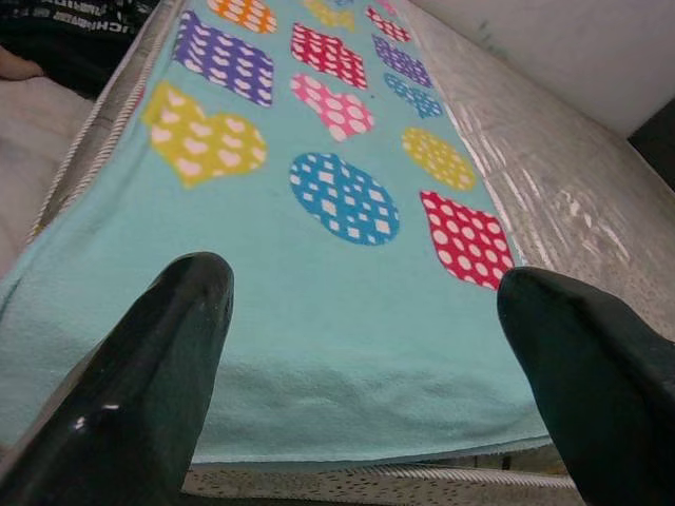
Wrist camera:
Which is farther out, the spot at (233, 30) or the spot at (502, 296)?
Of the pair the spot at (233, 30) and the spot at (502, 296), the one farther out is the spot at (233, 30).

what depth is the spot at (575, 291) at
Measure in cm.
The distance between the lens and the spot at (575, 291) is 8.0 cm.

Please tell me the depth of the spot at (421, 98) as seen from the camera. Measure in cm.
The range from the camera to the spot at (421, 98) is 77.5 cm.

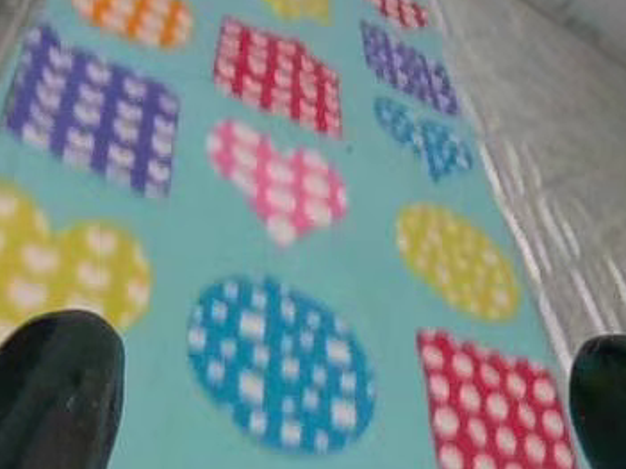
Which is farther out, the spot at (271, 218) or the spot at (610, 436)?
Of the pair the spot at (271, 218) and the spot at (610, 436), the one farther out is the spot at (271, 218).

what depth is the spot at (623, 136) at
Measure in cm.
The distance between the lens and the spot at (623, 136) is 120.6 cm.

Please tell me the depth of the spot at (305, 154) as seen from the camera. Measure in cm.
The range from the camera to the spot at (305, 154) is 62.9 cm.

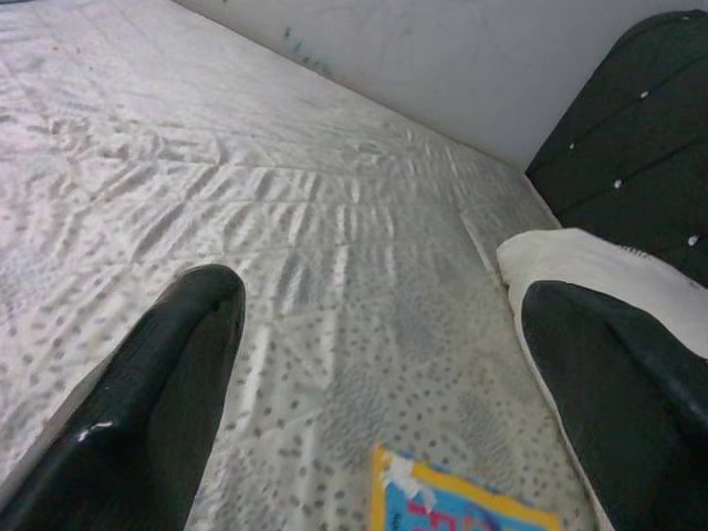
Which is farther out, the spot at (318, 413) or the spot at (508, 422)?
Of the pair the spot at (318, 413) and the spot at (508, 422), the one farther out is the spot at (508, 422).

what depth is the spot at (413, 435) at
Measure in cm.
The distance between the lens and the spot at (413, 435) is 40.0 cm.

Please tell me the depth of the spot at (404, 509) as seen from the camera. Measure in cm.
The range from the camera to the spot at (404, 509) is 33.3 cm.

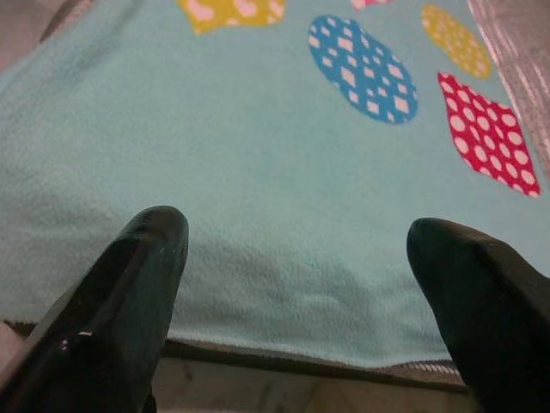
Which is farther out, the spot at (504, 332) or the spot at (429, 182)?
Of the pair the spot at (504, 332) and the spot at (429, 182), the one farther out is the spot at (429, 182).

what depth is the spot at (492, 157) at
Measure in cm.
The distance between the lens and the spot at (492, 157) is 38.2 cm.

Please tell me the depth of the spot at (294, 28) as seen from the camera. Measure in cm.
The range from the camera to the spot at (294, 28) is 29.8 cm.

